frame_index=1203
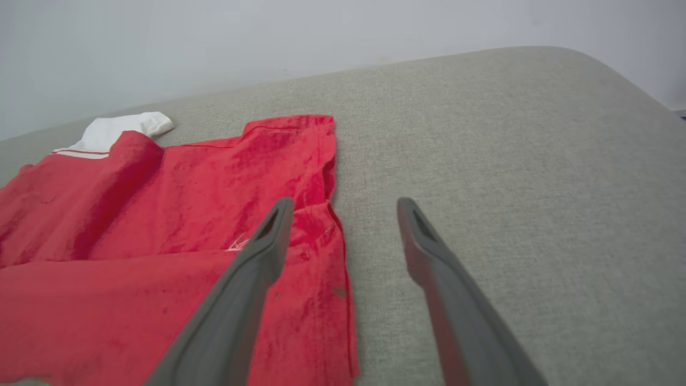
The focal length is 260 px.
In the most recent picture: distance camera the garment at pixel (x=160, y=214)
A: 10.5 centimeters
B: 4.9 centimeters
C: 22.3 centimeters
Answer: C
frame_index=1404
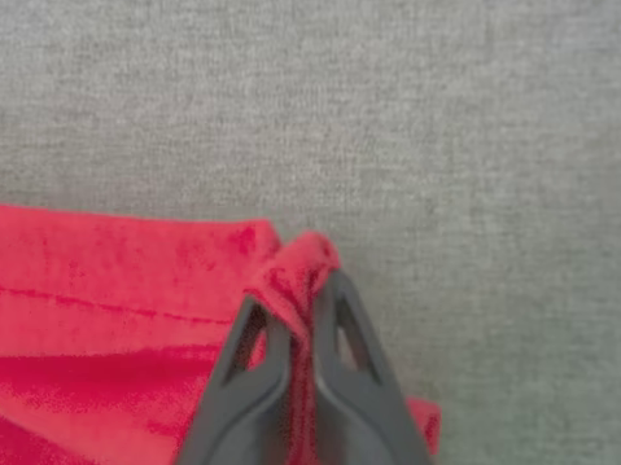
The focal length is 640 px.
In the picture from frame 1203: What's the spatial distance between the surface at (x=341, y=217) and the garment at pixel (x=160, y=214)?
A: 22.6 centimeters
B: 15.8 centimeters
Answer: B
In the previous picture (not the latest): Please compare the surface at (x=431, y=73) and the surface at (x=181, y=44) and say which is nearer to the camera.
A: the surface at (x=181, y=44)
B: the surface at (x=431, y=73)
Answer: B
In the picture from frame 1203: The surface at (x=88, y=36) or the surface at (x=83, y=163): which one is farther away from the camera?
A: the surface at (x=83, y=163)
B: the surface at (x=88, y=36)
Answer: B
